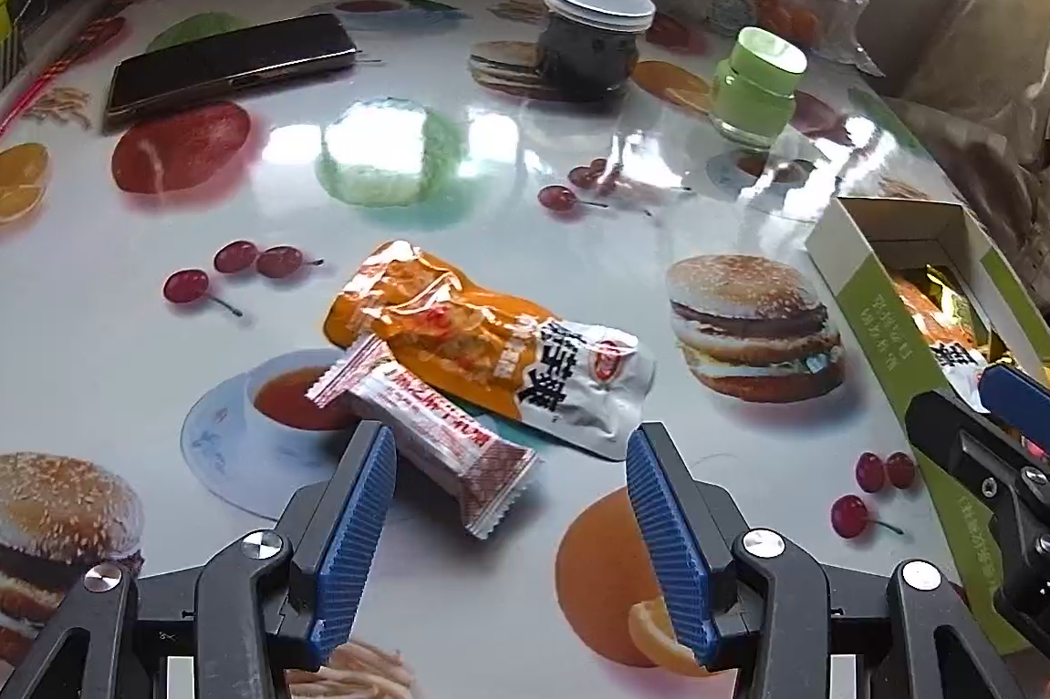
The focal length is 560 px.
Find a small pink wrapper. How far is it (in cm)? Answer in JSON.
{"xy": [482, 469], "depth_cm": 16.5}
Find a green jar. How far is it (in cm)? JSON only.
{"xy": [755, 83], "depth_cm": 30.6}
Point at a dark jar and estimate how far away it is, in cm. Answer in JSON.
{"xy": [598, 16], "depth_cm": 29.8}
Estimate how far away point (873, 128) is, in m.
0.398
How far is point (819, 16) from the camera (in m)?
0.418
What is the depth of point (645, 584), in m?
0.162
